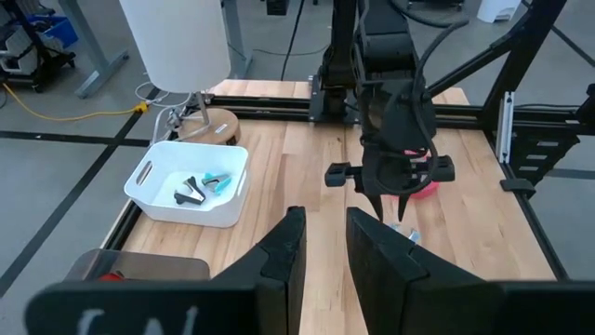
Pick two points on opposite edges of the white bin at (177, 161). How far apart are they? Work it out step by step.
Actual size ≈ 15.3 cm
Edges: (183, 222), (189, 143)
Apparent size = √((189 − 183)² + (222 − 143)²) = 79 px
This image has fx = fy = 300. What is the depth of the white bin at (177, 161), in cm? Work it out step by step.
Depth = focal length × actual size / apparent size = 300 × 15.3 / 79 = 58.1 cm
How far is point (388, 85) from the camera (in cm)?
34.1
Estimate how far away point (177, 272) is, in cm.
44.1
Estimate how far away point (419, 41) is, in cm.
290.3
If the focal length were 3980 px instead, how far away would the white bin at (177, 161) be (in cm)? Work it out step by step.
Depth = focal length × actual size / apparent size = 3980 × 15.3 / 79 = 770.8 cm
